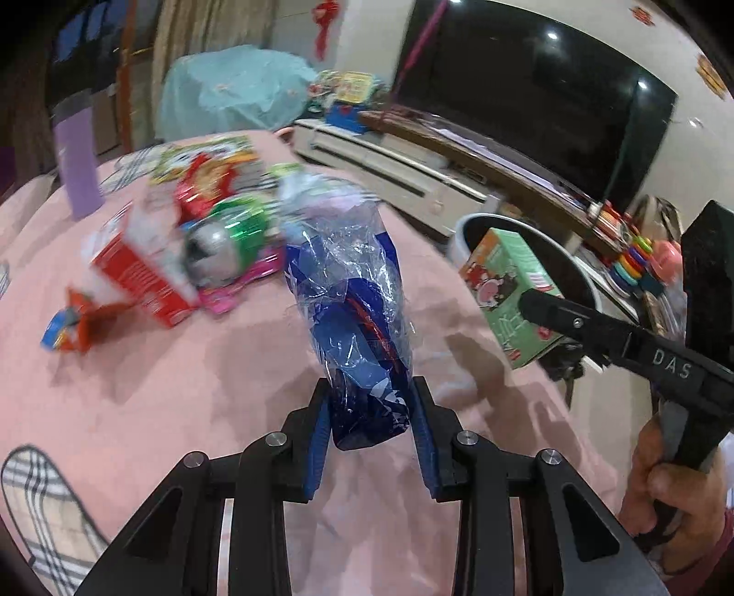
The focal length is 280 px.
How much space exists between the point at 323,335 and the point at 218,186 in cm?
30.3

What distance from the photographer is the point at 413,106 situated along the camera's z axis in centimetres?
110.0

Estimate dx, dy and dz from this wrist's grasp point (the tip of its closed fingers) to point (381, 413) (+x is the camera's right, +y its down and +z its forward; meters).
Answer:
(0.004, 0.002, -0.026)

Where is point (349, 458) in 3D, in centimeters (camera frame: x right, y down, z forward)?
(-1.4, 9.5, 17.4)

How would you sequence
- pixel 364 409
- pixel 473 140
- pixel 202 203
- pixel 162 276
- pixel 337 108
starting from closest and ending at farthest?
pixel 364 409
pixel 162 276
pixel 202 203
pixel 473 140
pixel 337 108

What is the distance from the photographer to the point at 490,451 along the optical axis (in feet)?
0.22

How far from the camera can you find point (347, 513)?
0.487 ft

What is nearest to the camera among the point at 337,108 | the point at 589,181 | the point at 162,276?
the point at 162,276

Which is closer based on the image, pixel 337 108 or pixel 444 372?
pixel 444 372

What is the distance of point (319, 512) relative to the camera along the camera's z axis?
145 millimetres

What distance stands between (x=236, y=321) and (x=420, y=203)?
1.12 m

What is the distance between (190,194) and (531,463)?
39.5cm

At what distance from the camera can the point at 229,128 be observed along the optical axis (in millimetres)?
1127

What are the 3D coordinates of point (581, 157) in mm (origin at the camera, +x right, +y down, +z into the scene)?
(846, -636, 783)

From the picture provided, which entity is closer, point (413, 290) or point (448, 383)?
point (448, 383)

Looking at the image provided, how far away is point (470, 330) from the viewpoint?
0.27 m

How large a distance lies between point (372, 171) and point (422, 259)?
43.34 inches

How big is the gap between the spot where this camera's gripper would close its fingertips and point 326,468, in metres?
0.08

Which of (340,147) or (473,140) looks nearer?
(473,140)

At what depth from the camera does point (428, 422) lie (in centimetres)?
8.6

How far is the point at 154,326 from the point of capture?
0.658ft

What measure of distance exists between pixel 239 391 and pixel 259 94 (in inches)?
65.91

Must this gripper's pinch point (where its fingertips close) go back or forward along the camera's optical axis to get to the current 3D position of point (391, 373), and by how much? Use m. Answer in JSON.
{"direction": "back", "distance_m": 0.023}

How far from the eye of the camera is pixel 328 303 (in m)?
0.11

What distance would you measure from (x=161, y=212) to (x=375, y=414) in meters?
0.41

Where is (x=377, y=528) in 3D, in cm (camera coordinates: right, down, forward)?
(0.4, 13.5, 14.4)

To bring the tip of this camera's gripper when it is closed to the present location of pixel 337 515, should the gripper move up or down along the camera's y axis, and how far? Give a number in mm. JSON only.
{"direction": "down", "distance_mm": 90}
